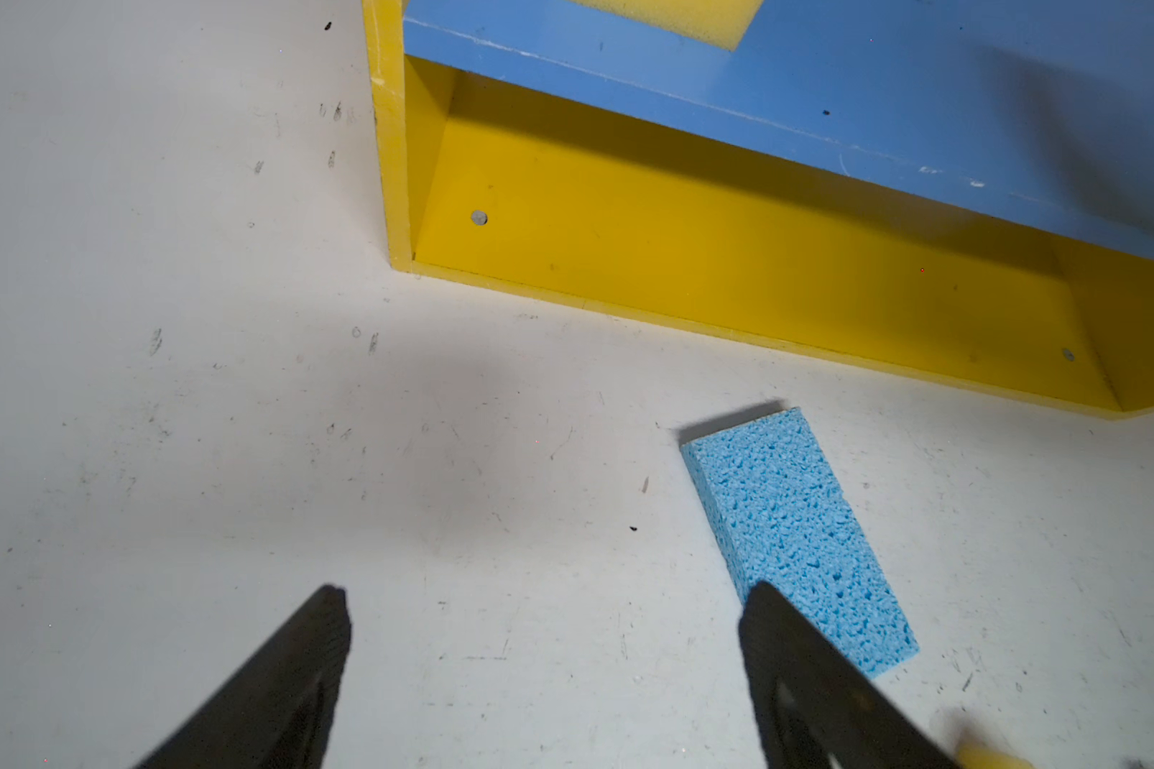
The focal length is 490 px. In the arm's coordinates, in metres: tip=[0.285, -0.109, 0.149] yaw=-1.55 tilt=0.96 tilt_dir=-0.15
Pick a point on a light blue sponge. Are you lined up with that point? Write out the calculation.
Light blue sponge: at (798, 534)
Spot straight below the gripper: (469, 598)
Offset right in the picture ≈ 0.163 m
Offset up in the picture ≈ 0.026 m
Picture right, in the arm's axes = (cos(yaw), sin(yaw)) = (cos(-1.55), sin(-1.55)) = (0.021, -1.000)
Picture up, in the arm's axes = (-sin(yaw), cos(yaw)) = (1.000, 0.021)
Move = offset right * picture right + offset up * picture up = 0.163 * (0.021, -1.000) + 0.026 * (1.000, 0.021) = (0.029, -0.162) m
New position = tip + move = (0.285, -0.109) + (0.029, -0.162) = (0.314, -0.271) m
Distance to move = sqrt(0.029^2 + (-0.162)^2) = 0.165 m
Lined up (within 0.02 m)? 0.165 >= 0.02, so no
